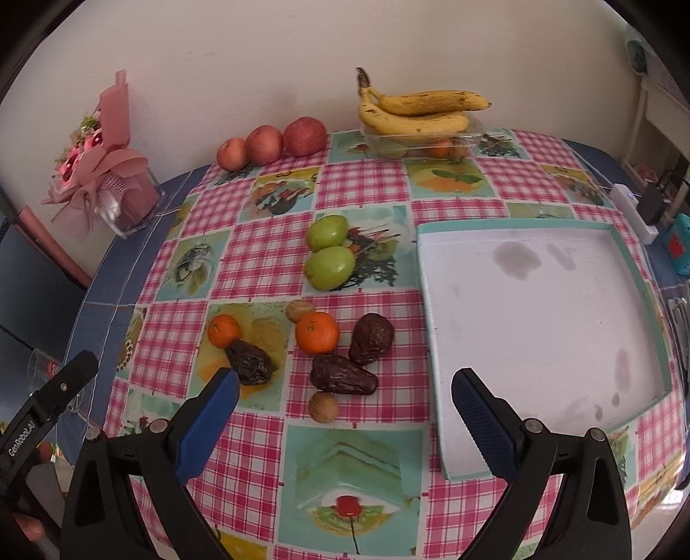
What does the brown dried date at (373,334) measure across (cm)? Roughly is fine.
3

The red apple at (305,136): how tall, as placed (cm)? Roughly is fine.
6

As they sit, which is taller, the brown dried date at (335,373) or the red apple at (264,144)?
red apple

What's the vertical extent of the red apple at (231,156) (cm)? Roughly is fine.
5

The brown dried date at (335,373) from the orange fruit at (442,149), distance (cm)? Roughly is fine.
35

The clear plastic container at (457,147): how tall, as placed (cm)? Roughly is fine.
6

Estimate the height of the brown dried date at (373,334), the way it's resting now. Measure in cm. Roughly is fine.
3

